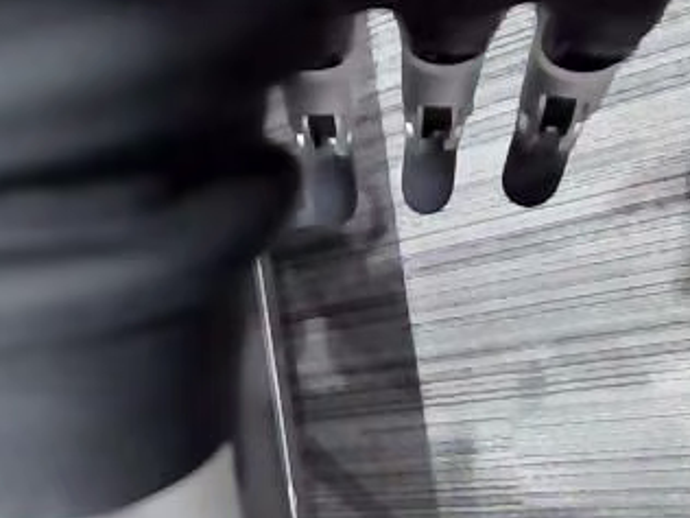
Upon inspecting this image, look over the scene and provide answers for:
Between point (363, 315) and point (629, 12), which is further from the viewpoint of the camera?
point (363, 315)

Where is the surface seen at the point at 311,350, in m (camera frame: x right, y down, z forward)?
(-0.037, 0.101, 0.729)

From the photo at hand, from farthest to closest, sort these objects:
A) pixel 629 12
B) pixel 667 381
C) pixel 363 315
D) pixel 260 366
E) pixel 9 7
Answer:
1. pixel 363 315
2. pixel 667 381
3. pixel 260 366
4. pixel 629 12
5. pixel 9 7

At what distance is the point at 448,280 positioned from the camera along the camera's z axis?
0.647m

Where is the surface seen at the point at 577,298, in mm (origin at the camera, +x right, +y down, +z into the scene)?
(212, 36, 590)

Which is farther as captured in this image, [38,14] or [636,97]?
[636,97]

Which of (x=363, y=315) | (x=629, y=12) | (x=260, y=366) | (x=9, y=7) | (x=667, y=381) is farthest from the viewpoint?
(x=363, y=315)

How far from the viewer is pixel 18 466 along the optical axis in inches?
2.45

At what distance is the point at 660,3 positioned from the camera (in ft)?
0.279

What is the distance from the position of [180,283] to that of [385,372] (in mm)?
638

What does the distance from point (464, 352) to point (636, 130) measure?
256 millimetres

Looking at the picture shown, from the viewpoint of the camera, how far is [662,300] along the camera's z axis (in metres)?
0.556

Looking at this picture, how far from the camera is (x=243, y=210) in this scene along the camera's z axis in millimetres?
63

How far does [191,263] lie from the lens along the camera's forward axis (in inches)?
2.39

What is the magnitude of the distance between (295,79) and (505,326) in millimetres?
529

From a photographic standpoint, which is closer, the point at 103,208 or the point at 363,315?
the point at 103,208

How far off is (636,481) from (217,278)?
23.86 inches

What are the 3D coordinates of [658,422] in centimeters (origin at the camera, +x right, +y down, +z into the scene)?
(27.4, 14.3, 55.9)

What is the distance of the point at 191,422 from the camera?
0.068 metres

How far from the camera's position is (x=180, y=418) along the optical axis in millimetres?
67

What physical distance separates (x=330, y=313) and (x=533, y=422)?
9.44 inches

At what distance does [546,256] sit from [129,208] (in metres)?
0.582

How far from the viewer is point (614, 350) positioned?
0.575 meters
